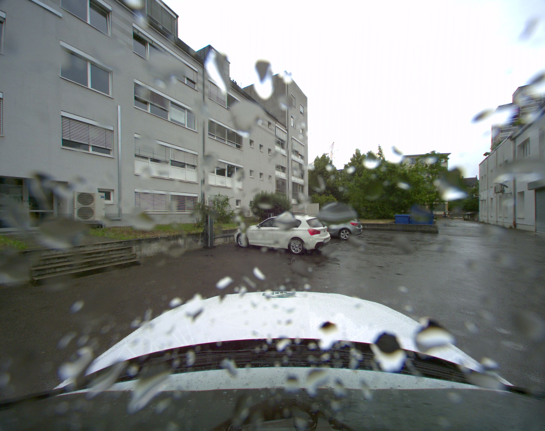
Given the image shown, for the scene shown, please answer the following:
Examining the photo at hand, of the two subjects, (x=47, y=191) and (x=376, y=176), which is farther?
(x=376, y=176)

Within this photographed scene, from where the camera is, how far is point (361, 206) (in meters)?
23.5

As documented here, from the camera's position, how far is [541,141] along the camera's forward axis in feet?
48.3

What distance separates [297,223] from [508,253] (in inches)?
300

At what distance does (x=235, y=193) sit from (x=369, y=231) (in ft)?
38.2

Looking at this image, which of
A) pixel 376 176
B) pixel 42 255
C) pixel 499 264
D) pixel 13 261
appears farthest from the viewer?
pixel 376 176

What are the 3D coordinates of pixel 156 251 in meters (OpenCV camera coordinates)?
(-4.20, 1.29, 7.18)

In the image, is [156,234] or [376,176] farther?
[376,176]

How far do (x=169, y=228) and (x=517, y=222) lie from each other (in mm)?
28721

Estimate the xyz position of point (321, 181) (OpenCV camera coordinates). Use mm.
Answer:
(9023, -6426, 41115)

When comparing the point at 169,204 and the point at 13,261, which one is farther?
the point at 169,204

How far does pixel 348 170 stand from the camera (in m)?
40.4

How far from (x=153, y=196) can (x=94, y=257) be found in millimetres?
7758

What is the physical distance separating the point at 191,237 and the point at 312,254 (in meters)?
4.97

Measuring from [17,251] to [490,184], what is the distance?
4082 cm

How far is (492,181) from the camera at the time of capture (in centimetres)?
2597

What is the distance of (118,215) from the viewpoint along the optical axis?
10817 mm

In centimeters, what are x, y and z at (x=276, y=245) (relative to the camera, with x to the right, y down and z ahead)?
(0, 121, 810)

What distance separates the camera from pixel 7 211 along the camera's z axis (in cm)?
878

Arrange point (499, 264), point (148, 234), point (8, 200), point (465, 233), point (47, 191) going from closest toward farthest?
1. point (499, 264)
2. point (148, 234)
3. point (8, 200)
4. point (47, 191)
5. point (465, 233)

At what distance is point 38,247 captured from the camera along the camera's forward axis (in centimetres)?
516

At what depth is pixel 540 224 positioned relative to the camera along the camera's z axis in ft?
48.3

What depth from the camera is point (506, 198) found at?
21214 mm
